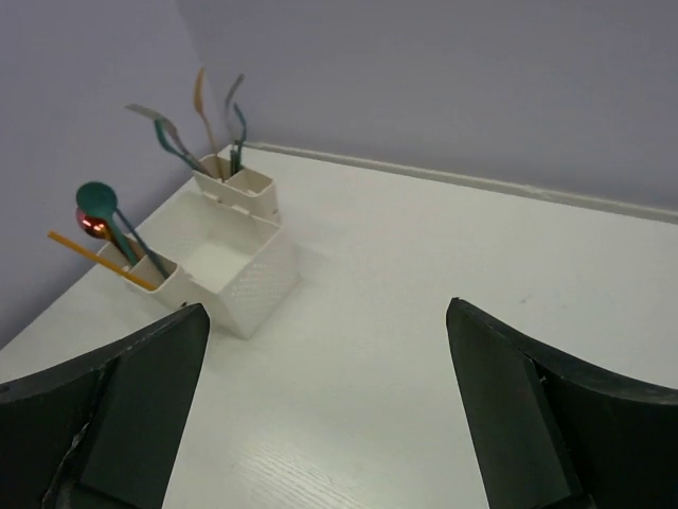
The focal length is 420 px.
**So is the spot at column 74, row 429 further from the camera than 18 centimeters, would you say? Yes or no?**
No

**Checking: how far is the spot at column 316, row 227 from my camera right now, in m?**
0.656 meters, roughly.

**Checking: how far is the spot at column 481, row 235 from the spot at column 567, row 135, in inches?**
approx 7.1 inches

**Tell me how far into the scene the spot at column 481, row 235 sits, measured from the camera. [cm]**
Close to 58.2 centimeters.

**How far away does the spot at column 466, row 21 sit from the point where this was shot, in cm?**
Looks like 53.0 centimeters.

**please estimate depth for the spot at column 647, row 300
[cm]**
Close to 46.8 centimeters.

